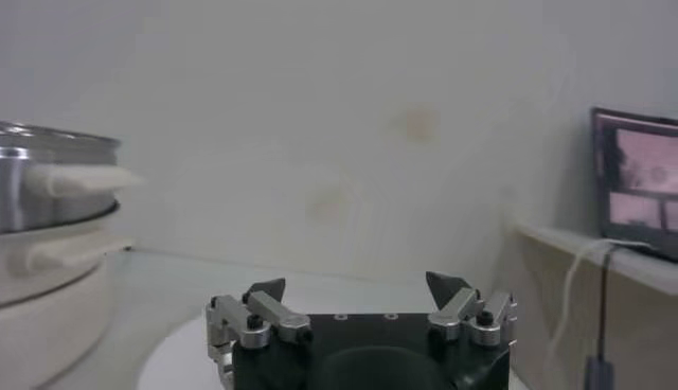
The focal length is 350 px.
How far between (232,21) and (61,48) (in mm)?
321

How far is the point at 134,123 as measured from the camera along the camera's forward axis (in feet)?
2.146

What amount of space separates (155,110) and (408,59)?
49.0 cm

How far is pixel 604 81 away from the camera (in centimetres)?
71.6

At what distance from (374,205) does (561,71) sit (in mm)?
469

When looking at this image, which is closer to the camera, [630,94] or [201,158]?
[201,158]

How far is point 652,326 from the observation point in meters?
0.411

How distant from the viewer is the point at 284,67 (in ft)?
2.131

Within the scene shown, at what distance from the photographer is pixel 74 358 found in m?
0.334

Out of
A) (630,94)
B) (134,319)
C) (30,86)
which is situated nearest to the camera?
(134,319)

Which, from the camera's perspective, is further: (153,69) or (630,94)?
(630,94)

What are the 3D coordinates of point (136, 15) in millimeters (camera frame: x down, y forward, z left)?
(-342, 636, 379)

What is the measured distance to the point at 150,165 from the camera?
2.155 feet

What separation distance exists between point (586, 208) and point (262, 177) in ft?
2.256

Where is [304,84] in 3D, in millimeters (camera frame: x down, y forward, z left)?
(-220, 655, 70)

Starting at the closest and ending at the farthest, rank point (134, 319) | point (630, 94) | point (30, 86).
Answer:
point (134, 319) < point (30, 86) < point (630, 94)

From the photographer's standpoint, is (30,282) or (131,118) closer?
(30,282)

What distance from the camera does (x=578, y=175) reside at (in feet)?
2.414

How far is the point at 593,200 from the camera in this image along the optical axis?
29.36 inches

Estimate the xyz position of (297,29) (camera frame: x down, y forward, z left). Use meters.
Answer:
(-0.326, 0.658, 0.084)

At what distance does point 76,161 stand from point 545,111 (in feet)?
2.562

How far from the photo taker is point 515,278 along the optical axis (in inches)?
29.64

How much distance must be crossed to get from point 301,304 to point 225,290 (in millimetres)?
126
